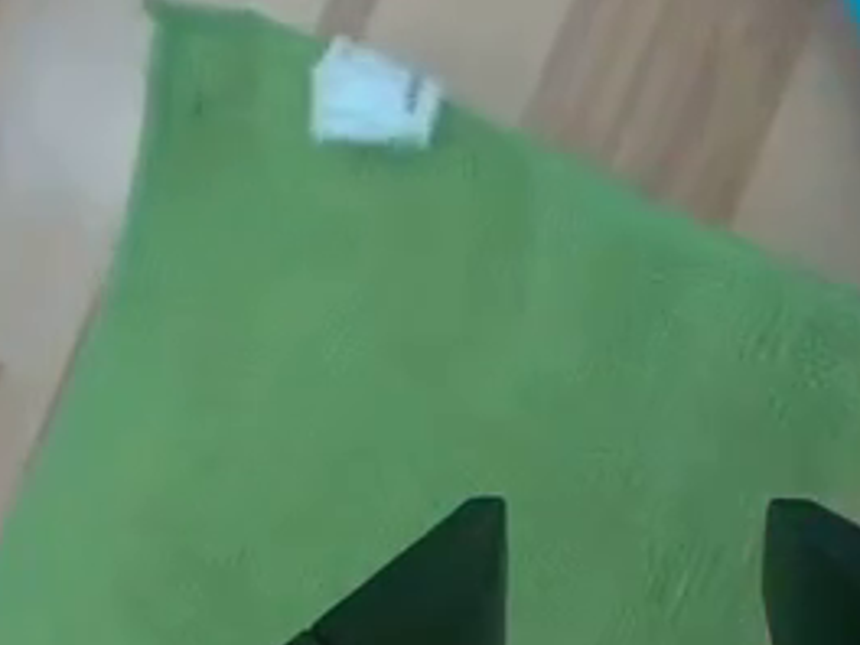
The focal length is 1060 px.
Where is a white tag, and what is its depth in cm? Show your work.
Location: (372, 96)
Endpoints: (309, 88), (442, 100)
Size in the image = sqrt((442 - 309)^2 + (100 - 88)^2) = 134 px
Physical size ≈ 2.4 cm
Distance = focal length * physical size / size in the image = 1060 * 2.4 / 134 = 19.0 cm
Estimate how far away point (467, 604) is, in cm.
7.9
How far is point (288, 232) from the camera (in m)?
0.217
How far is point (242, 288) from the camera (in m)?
0.219
